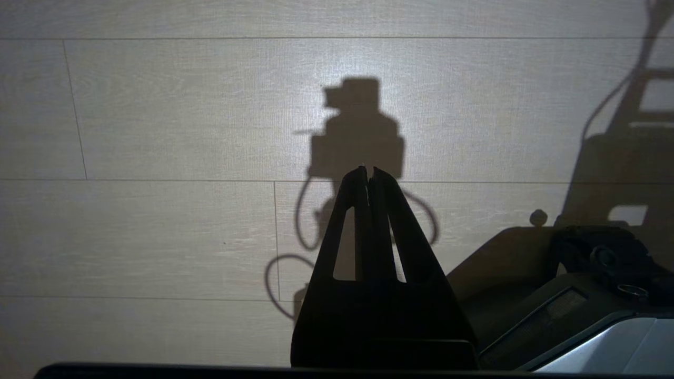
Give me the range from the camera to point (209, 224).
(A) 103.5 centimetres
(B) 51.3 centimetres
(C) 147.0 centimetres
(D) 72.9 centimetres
B

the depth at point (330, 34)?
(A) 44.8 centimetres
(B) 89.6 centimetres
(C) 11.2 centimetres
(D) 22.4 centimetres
A

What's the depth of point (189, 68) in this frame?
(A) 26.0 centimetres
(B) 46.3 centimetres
B

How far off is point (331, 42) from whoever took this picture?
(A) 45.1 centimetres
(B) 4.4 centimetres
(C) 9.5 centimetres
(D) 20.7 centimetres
A

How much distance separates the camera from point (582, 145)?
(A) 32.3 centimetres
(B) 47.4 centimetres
B

